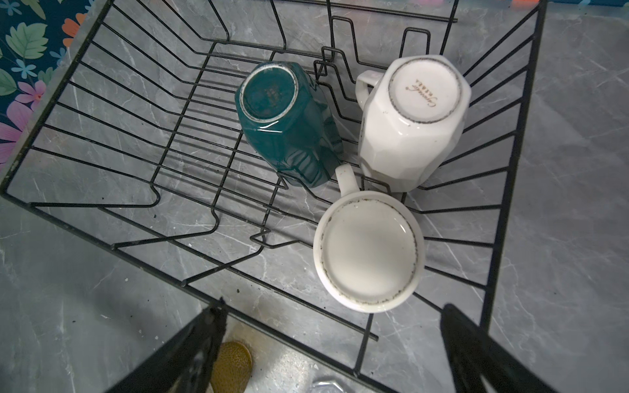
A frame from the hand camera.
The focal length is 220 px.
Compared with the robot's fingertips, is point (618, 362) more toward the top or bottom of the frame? Point (618, 362) is nearer the bottom of the frame than the robot's fingertips.
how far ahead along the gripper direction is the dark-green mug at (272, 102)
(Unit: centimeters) Approximately 11.0 cm.
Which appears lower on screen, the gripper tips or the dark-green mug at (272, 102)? The gripper tips are lower in the image.
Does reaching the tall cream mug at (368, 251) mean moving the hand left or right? Should be right.
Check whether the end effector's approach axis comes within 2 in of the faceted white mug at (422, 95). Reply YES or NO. NO.
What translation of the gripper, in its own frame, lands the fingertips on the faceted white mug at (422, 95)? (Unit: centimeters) You'd move 6.2 cm right, 7.4 cm up and 9.3 cm forward.
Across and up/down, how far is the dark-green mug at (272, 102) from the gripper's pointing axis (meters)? Aligning the claw with the dark-green mug at (272, 102) in the gripper frame takes 0.040 m left and 0.069 m up.
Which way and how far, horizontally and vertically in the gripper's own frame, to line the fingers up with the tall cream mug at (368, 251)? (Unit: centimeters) Aligning the claw with the tall cream mug at (368, 251) in the end effector's frame takes 3.0 cm right and 2.2 cm down.
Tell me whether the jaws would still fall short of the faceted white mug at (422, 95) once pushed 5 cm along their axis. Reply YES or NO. YES.
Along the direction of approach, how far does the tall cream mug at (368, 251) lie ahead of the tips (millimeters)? 62 mm in the pointing direction.
